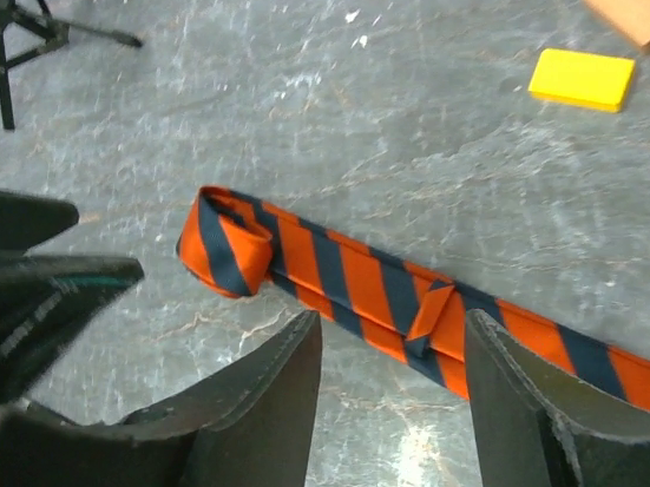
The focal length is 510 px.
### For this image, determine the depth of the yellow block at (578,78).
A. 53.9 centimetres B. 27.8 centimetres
B

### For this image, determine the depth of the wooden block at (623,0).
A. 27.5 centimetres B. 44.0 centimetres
A

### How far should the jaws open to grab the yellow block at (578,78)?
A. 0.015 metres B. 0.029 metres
B

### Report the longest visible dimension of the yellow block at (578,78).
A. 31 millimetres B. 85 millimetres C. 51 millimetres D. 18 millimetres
C

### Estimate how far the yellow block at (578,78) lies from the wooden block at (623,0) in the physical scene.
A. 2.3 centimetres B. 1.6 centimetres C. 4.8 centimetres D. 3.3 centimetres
C

